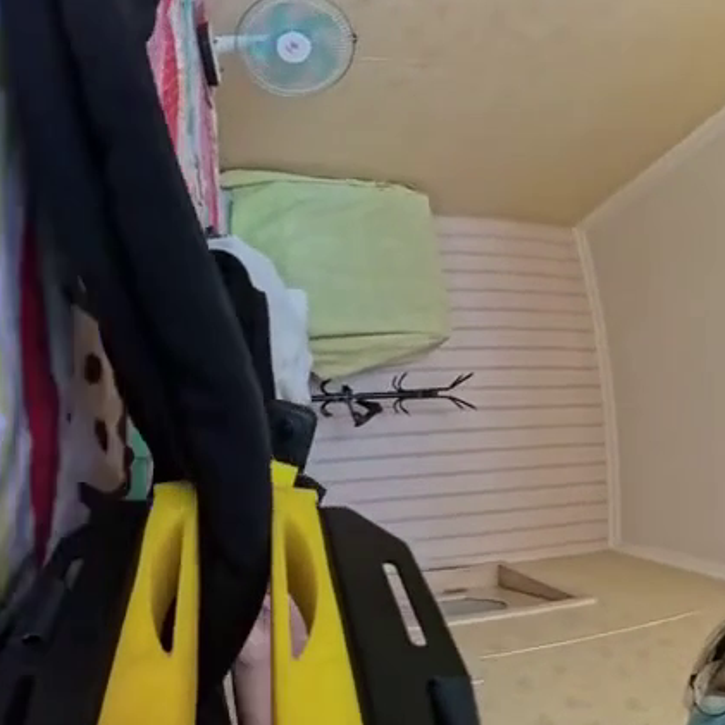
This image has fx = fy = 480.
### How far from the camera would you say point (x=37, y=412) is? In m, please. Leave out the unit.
0.162

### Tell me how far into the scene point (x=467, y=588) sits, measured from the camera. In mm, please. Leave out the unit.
2638

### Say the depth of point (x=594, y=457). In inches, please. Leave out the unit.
119.1

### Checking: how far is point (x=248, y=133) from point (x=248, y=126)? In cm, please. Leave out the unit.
5.1

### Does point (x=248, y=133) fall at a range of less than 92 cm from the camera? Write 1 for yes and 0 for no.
0

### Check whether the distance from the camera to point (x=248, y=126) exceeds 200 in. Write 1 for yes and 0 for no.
0

